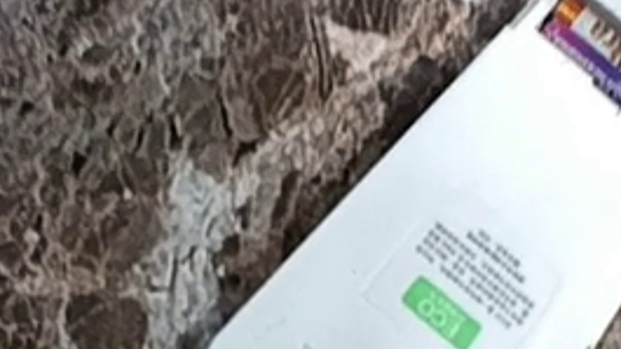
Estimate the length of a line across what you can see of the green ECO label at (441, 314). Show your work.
Physical span ≈ 1.5 cm
Opposite edges: (411, 288), (473, 341)
Span in pixels = √((473 - 411)² + (341 - 288)²) = 82 px
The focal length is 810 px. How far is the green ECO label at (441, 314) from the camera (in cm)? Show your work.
Distance = focal length · physical span / span in pixels = 810 · 1.5 / 82 = 14.8 cm
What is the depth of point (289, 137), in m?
0.166
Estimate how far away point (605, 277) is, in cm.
14.7
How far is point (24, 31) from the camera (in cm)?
16.5
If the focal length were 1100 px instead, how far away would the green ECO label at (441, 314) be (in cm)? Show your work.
Distance = focal length · physical span / span in pixels = 1100 · 1.5 / 82 = 20.1 cm
